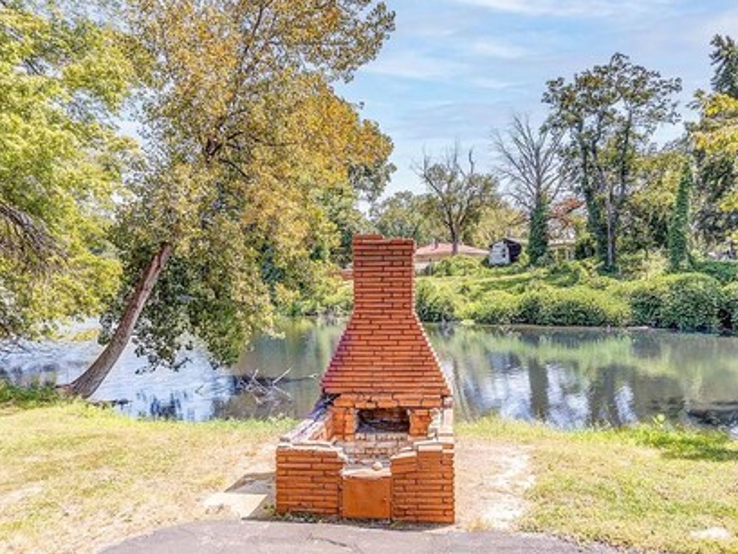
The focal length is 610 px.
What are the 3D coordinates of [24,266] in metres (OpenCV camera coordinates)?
(-4.69, -0.14, 8.91)

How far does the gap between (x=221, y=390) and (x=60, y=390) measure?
17.6 ft

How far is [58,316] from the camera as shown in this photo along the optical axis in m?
10.8

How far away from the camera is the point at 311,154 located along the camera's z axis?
1374 centimetres

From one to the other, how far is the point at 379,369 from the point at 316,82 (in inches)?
351

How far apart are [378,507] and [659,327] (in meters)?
26.3

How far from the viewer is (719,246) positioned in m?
39.8

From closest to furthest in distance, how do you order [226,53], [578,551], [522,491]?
[578,551] < [522,491] < [226,53]

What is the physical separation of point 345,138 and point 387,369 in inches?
334

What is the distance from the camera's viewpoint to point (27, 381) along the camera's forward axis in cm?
1864

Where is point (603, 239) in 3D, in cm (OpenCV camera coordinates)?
(1478, -238, 3747)

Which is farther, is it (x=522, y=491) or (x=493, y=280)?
(x=493, y=280)

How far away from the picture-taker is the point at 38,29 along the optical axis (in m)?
8.59

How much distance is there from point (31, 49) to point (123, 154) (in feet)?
15.5

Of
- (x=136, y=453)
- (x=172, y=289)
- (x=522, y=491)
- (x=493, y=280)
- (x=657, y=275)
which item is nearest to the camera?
(x=522, y=491)

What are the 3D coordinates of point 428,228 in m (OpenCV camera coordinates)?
(5.83, -4.66, 58.88)

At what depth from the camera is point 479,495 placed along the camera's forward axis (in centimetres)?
554

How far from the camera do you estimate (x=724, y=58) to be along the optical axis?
35.1 m

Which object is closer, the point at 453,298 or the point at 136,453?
the point at 136,453

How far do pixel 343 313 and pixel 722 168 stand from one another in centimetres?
2327

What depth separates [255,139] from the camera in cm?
1359

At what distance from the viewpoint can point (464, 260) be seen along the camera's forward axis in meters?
45.4

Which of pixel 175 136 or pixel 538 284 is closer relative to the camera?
pixel 175 136
